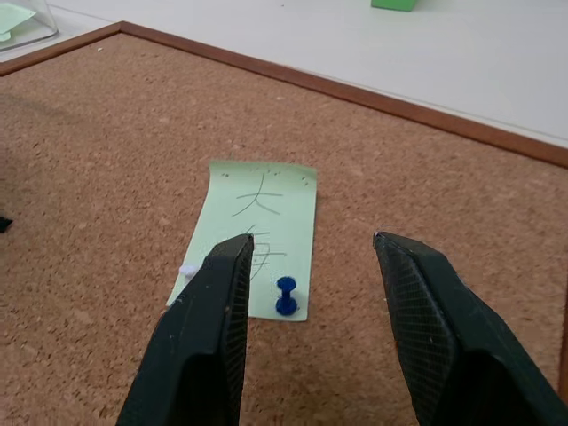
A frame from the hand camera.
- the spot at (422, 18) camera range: 36.3 centimeters
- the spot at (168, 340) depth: 6.4 centimeters
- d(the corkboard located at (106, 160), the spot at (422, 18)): 34.9 centimeters
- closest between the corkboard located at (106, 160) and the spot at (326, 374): The spot at (326, 374)
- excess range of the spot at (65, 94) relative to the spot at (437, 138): 3.5 centimeters
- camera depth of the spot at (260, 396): 10.4 centimeters
